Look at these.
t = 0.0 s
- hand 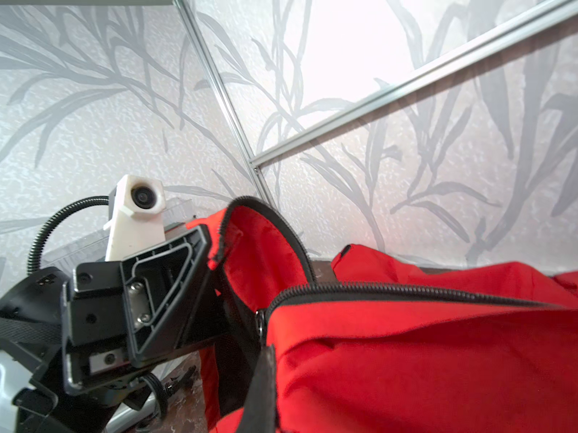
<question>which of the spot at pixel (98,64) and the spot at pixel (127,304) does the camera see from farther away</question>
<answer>Of the spot at pixel (98,64) and the spot at pixel (127,304), the more remote from the camera is the spot at pixel (98,64).</answer>
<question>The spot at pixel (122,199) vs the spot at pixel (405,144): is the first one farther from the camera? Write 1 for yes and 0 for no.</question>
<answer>0</answer>
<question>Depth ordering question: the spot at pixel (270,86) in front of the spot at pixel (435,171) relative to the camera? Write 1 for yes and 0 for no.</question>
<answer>0</answer>
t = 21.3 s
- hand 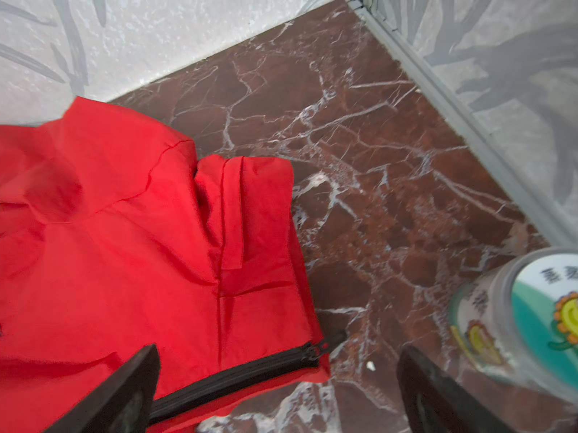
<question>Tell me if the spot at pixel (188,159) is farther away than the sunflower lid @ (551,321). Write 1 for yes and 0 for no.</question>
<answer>1</answer>
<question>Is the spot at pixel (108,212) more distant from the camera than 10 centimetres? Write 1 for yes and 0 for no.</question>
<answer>1</answer>
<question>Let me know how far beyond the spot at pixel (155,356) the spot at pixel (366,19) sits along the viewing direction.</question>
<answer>Along the optical axis, the spot at pixel (366,19) is offset behind the spot at pixel (155,356) by 33.8 centimetres.</answer>
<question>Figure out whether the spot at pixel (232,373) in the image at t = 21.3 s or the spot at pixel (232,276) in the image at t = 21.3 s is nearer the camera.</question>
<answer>Looking at the spot at pixel (232,276) in the image at t = 21.3 s and the spot at pixel (232,373) in the image at t = 21.3 s, what sits nearer the lens is the spot at pixel (232,373) in the image at t = 21.3 s.</answer>
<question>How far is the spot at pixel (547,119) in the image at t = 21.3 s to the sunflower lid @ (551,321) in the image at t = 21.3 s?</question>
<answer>The distance separating the spot at pixel (547,119) in the image at t = 21.3 s and the sunflower lid @ (551,321) in the image at t = 21.3 s is roughly 24.6 centimetres.</answer>
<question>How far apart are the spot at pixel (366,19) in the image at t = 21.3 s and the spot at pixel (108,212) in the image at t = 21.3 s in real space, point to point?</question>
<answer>Going straight from the spot at pixel (366,19) in the image at t = 21.3 s to the spot at pixel (108,212) in the image at t = 21.3 s covers 48.2 centimetres.</answer>
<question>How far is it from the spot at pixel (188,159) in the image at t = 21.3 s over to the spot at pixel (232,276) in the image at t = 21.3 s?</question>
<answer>distance from the spot at pixel (188,159) in the image at t = 21.3 s to the spot at pixel (232,276) in the image at t = 21.3 s is roughly 12.4 centimetres</answer>
